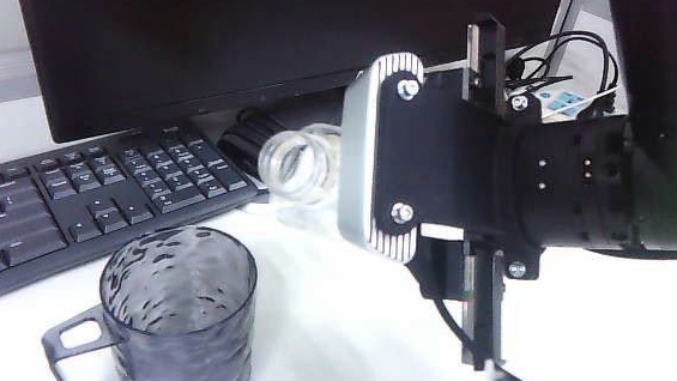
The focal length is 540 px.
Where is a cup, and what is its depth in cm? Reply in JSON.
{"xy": [173, 313], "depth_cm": 34.5}
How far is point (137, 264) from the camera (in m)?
0.304
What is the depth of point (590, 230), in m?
0.216
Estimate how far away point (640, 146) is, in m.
0.203
